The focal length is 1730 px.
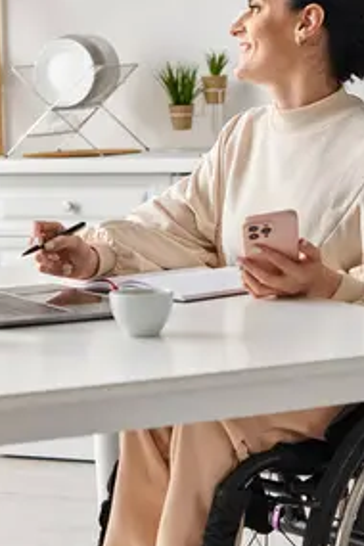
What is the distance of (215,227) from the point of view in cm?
300

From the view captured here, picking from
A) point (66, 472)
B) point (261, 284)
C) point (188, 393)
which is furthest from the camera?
point (66, 472)

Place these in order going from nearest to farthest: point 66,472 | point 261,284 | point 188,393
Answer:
point 188,393, point 261,284, point 66,472

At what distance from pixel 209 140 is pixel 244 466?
257cm

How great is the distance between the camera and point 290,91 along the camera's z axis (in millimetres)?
2868

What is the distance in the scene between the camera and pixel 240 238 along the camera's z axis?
2884 millimetres

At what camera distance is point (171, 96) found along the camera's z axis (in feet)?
15.9

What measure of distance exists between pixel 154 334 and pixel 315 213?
1.80 ft

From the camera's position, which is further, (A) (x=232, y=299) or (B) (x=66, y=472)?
(B) (x=66, y=472)

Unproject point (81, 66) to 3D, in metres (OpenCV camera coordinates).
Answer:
(-0.28, -0.57, 4.77)

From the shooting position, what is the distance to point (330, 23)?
2836 millimetres

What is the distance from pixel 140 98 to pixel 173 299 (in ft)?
8.63

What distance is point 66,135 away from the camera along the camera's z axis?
200 inches

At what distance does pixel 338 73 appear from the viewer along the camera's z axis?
2.86 metres

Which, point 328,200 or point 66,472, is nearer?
point 328,200

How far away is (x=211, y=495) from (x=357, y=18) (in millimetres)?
860

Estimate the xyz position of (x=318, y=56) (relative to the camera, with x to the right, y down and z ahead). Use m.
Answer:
(0.23, -0.36, 2.84)

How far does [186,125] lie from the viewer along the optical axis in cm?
488

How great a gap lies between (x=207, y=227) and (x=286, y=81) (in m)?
0.30

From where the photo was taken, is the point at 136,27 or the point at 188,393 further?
the point at 136,27

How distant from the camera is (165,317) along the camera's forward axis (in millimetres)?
2275

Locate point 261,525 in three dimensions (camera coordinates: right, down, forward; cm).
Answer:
(12, 38, 258)

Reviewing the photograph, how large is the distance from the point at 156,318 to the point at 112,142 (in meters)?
2.80
